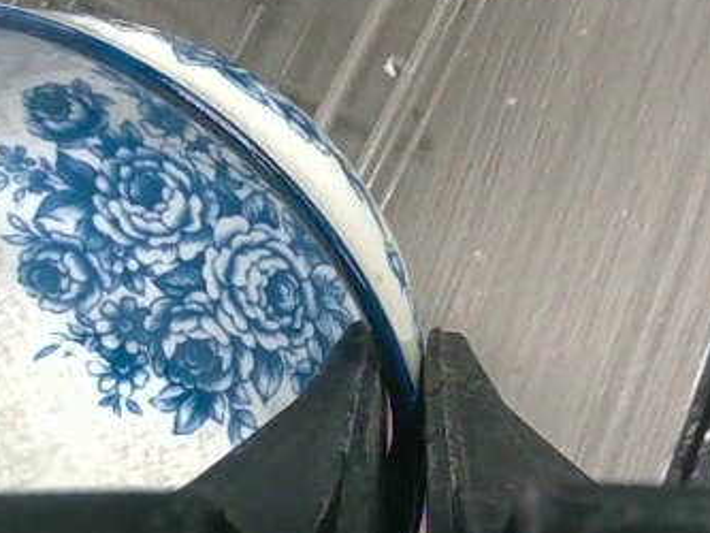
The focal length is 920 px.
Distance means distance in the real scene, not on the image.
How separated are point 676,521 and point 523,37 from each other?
442 millimetres

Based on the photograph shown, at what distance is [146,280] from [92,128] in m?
0.030

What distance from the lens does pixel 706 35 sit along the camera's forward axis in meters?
0.434

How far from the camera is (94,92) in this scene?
15.0 cm

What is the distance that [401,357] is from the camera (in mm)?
120

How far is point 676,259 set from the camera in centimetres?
42.5

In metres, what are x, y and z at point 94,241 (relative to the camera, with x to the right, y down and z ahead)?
(-0.047, -0.005, 0.170)

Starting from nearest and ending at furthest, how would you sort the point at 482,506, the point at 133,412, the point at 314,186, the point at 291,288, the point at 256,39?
the point at 482,506, the point at 314,186, the point at 291,288, the point at 133,412, the point at 256,39

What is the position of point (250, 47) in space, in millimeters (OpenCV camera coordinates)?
(-53, -114, 478)

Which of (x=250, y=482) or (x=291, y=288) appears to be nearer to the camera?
(x=250, y=482)

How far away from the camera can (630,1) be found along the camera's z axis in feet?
1.453

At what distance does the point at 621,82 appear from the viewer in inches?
17.30

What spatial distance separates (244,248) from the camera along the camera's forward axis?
0.527 ft

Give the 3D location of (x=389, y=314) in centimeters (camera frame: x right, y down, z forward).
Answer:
(0.5, 0.6, 12.1)

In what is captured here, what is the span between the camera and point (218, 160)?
0.154m

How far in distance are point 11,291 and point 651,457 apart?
0.323 meters

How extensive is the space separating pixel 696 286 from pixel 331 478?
376 millimetres

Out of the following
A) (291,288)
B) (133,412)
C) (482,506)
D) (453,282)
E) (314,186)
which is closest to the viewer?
(482,506)

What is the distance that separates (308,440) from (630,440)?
1.174 ft

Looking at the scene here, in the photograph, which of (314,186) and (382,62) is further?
(382,62)

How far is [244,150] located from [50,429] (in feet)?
0.299

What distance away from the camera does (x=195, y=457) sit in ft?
0.585

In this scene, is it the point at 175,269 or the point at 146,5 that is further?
the point at 146,5
